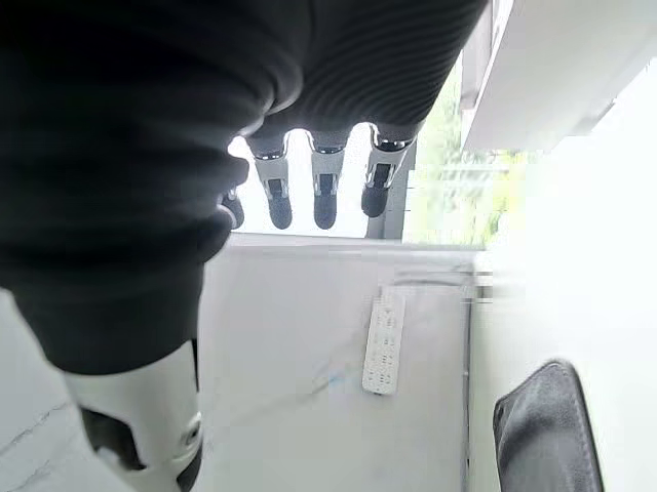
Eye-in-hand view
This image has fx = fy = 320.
What's the spatial distance between the surface at (226, 127) and the surface at (362, 273)?
Answer: ~65.9 centimetres
What's nearer the camera in this picture, the surface at (263, 146) or the surface at (226, 127)?
Answer: The surface at (226, 127)
Between the surface at (176, 394) and the surface at (362, 273), how much farther out is the latter?
Answer: ~64.1 centimetres
